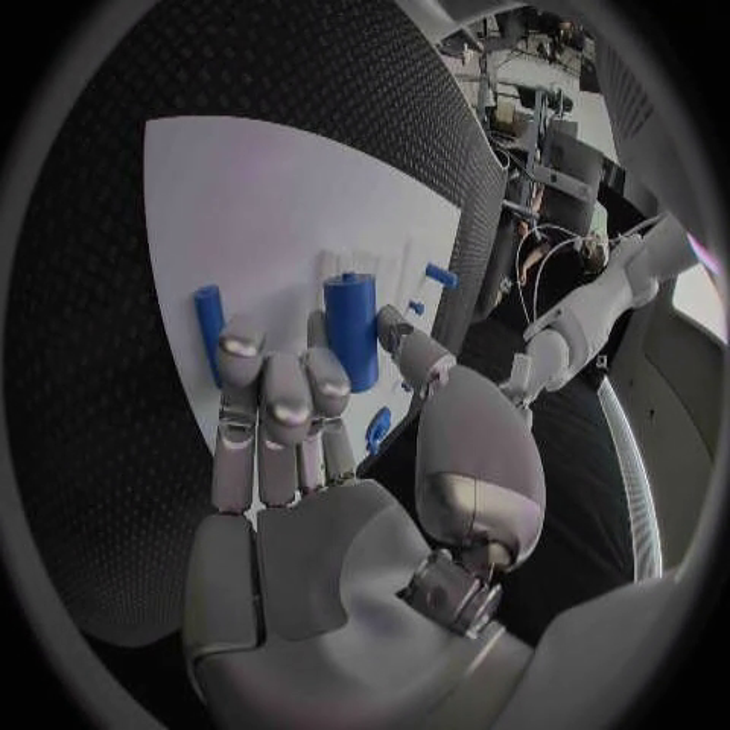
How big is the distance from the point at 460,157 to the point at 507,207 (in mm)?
989

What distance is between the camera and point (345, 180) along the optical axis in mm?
127

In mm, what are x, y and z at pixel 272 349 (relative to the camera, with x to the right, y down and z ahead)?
(-63, -9, 142)

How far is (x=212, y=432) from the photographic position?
5.01 inches

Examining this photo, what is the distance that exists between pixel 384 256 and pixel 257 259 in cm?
12.4

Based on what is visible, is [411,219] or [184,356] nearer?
[184,356]

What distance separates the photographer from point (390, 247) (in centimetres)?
19.2

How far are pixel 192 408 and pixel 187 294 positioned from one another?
62 millimetres

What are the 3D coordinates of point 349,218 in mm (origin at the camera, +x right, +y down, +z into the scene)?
(-8, -91, 144)

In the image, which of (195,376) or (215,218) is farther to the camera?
(195,376)

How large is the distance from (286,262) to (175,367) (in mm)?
91

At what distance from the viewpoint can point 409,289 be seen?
0.797ft

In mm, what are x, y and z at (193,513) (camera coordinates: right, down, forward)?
(-160, 116, 139)

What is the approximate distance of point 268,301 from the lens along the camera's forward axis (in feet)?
0.413

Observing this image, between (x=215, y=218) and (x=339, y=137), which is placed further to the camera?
(x=339, y=137)

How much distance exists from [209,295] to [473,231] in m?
0.474

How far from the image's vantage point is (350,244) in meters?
0.156

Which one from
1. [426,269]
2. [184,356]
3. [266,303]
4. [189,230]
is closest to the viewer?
[189,230]

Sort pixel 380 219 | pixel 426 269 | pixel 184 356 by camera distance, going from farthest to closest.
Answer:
1. pixel 426 269
2. pixel 380 219
3. pixel 184 356

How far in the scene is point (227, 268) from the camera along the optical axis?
0.320 ft

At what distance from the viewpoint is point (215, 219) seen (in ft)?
0.268

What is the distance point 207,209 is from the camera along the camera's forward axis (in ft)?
0.250

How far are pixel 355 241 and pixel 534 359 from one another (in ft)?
1.121
